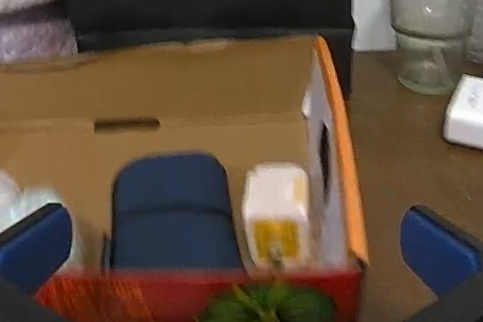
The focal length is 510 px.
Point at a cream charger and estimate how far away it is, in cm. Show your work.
Pixel: (277, 214)
Edge pixels: (242, 218), (309, 215)
Span in pixels = √((309 − 242)² + (218 − 215)²) = 67 px
Physical span ≈ 3.5 cm
Depth = focal length × physical span ÷ span in pixels = 510 × 3.5 ÷ 67 = 26.6 cm
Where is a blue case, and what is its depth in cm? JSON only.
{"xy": [172, 203], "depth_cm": 28.1}
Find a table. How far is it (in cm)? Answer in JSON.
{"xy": [475, 197], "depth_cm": 31.0}
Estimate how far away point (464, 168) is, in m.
0.34
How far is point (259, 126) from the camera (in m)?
0.41
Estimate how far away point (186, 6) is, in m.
0.44
